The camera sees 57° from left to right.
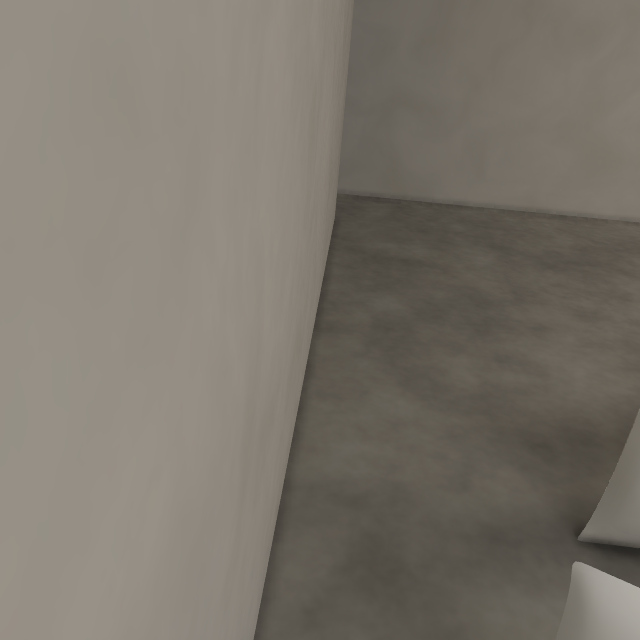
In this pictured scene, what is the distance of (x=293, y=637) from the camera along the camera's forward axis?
118.4 centimetres

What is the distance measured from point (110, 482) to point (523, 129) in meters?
3.841

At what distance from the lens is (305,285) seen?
1.604 m

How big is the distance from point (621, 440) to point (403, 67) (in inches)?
102.36

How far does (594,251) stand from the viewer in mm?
3316

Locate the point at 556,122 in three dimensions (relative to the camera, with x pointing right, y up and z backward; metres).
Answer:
(1.456, 1.216, -3.625)

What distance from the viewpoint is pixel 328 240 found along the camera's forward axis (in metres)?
2.905

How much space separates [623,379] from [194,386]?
2.069m

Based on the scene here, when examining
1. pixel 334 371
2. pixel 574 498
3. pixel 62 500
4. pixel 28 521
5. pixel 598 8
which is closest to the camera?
pixel 28 521

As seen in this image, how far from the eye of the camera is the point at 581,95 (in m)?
3.542

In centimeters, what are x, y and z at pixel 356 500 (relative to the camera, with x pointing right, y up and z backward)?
(9.4, -46.7, -152.3)

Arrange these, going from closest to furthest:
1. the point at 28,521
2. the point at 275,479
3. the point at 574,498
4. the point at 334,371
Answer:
the point at 28,521 < the point at 275,479 < the point at 574,498 < the point at 334,371

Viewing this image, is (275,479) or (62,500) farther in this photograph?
(275,479)

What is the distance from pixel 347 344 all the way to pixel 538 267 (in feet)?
4.481

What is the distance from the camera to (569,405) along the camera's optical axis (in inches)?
77.55

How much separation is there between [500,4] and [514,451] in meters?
2.754

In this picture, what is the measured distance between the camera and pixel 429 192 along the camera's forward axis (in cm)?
389.4

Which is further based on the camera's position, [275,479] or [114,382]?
[275,479]

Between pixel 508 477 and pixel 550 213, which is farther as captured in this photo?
pixel 550 213

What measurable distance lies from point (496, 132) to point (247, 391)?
3.411 metres

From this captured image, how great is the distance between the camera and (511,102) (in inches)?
141.44

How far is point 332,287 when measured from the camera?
2.645 m

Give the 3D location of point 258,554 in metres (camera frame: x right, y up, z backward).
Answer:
(-0.115, -0.437, -1.098)
